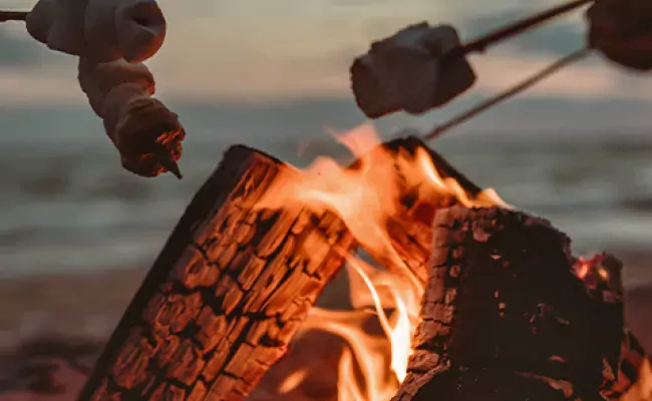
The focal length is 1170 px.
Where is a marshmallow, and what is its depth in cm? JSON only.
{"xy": [410, 72], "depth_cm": 53.9}
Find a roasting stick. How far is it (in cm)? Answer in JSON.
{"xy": [508, 93], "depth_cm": 54.8}
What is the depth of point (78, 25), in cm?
64.8
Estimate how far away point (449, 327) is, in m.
0.757
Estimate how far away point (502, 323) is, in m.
0.744
